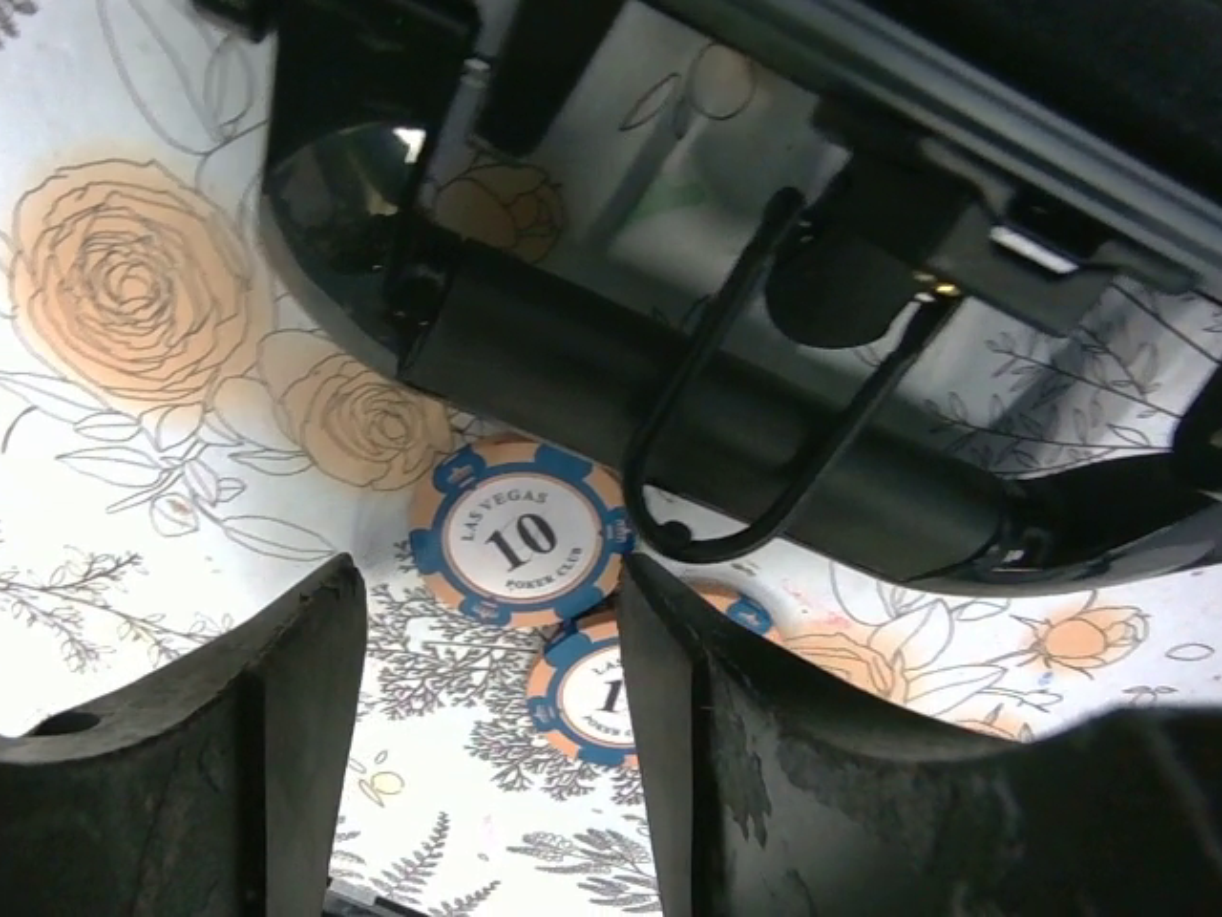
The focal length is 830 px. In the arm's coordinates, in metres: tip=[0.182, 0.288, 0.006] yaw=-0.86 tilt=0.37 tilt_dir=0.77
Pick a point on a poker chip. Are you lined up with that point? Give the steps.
Poker chip: at (518, 516)
Going straight down, the gripper lands at: (490, 560)
Offset right in the image ≈ 0.006 m
Offset up in the image ≈ 0.010 m
Image right, in the arm's axes = (cos(yaw), sin(yaw)) = (cos(-0.86), sin(-0.86)) = (0.652, -0.758)
Image up, in the arm's axes = (-sin(yaw), cos(yaw)) = (0.758, 0.652)
Move = offset right · image right + offset up · image up = 0.006 · (0.652, -0.758) + 0.010 · (0.758, 0.652) = (0.011, 0.002) m
New position = tip + move = (0.182, 0.288) + (0.011, 0.002) = (0.193, 0.290) m
Distance to move = √(0.011² + 0.002²) = 0.011 m
Lined up (within 0.02 m)? 0.011 < 0.02, so yes
